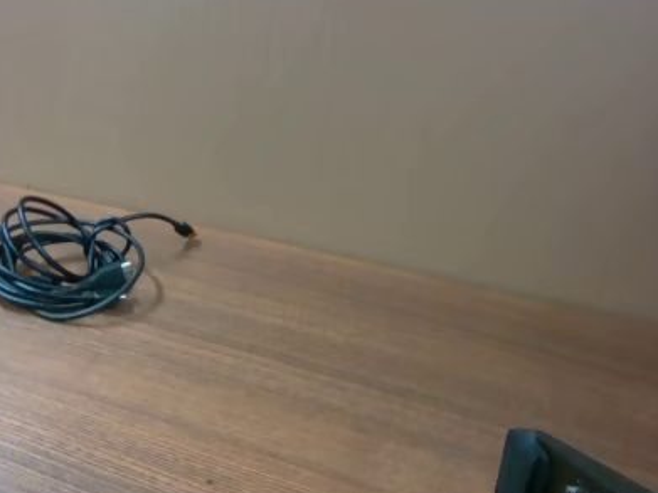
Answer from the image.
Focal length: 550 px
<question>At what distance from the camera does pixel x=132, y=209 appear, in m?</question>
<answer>Close to 0.689 m.</answer>
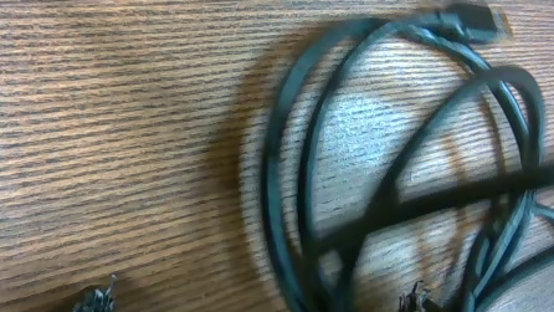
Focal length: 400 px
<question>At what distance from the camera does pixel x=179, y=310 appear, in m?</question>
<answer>Close to 0.107 m.</answer>
